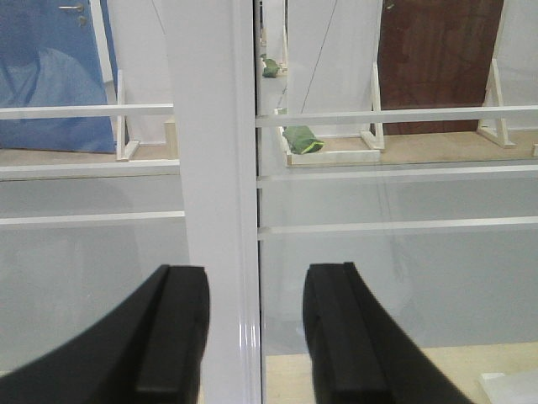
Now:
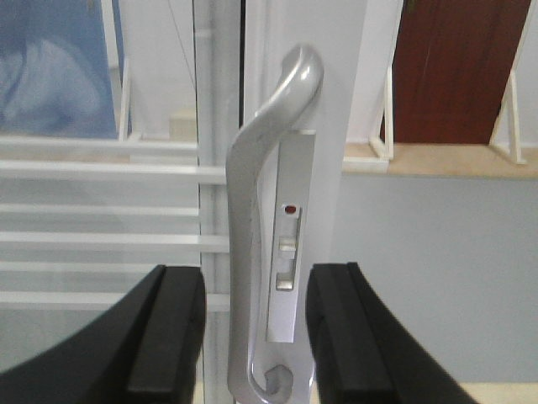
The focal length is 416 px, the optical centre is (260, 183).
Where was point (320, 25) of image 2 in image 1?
out of view
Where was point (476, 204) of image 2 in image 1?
[466, 187]
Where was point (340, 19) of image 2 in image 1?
out of view
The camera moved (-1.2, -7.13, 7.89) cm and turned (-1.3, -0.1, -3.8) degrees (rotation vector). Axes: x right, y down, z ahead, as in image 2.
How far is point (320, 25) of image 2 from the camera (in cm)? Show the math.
In image 1: out of view, so can't triangulate
Depth ≈ 28.3 cm
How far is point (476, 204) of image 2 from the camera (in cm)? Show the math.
In image 1: (466, 187)
Lens distortion: small
With the camera's turn undone = (466, 187) rotated by (1.3, 0.1, 3.8) degrees = (466, 191)
Parallax in y = 191 - 204 = -13 px
Pixels from centre = 191 - 183 = 8 px
Depth = (focal length · move down - pixels from centre · move ahead) / parallax = (416 · (-7.13) - 8 · 7.89) / (-13) = (-2966.08 - 63.12) / (-13) = -3029.2 / (-13) = 233.0 cm
